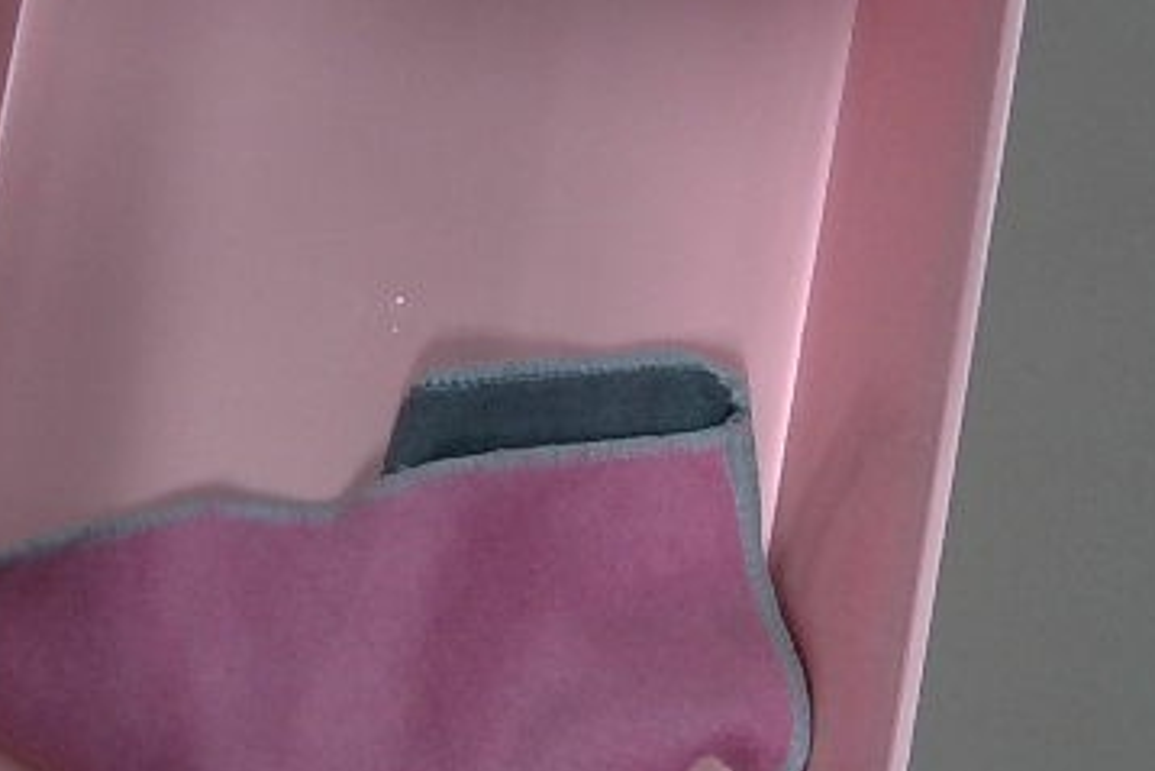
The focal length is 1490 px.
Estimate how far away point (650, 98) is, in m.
0.413
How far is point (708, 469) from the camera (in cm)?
40.2
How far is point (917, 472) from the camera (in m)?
0.326
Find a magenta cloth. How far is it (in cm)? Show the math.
Position in the image: (375, 704)
Edge pixels: (35, 767), (777, 609)
Size in the image = sqrt((777 - 35)^2 + (767 - 609)^2) = 759 px
Physical size ≈ 19.4 cm
Distance = focal length * physical size / size in the image = 1490 * 19.4 / 759 = 38.1 cm
